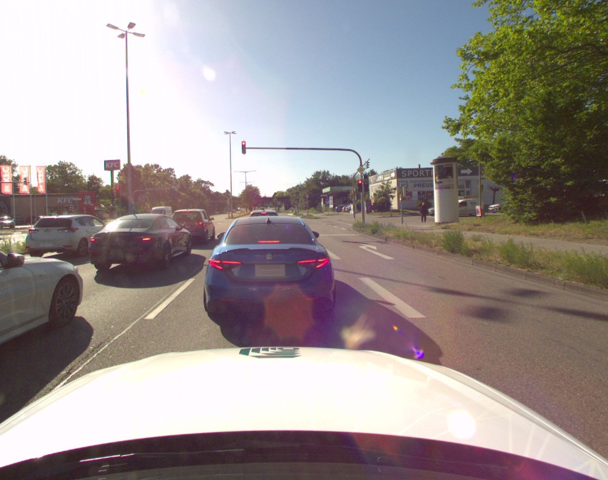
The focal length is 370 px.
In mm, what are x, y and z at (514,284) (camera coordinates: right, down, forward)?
(4046, 823, 7807)

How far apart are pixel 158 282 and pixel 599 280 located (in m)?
8.09

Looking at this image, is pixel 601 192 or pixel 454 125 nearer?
pixel 601 192

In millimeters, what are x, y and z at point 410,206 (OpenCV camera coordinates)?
(15540, -5117, 56867)

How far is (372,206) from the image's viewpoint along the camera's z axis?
56.3m

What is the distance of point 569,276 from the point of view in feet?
24.8

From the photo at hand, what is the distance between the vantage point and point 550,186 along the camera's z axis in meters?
14.8

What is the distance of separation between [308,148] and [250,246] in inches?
814

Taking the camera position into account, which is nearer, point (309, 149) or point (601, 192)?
point (601, 192)

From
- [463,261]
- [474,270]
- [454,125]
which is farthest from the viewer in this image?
[454,125]

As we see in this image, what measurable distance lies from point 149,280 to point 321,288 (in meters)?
4.80

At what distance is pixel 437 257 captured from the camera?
1179cm

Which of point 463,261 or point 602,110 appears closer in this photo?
point 463,261

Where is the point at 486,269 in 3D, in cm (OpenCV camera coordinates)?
(436, 67, 962)

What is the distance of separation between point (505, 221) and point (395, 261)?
10.1m

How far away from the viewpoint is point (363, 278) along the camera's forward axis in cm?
825

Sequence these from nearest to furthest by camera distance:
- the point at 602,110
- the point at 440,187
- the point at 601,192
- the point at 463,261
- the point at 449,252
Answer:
the point at 463,261 → the point at 449,252 → the point at 602,110 → the point at 601,192 → the point at 440,187

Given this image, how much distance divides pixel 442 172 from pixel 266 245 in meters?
20.7

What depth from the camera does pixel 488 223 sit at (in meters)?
18.8

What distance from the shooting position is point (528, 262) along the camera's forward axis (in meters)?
9.06

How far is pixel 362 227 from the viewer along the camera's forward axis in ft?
76.0

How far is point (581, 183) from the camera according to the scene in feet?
47.1

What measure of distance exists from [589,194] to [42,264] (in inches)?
668
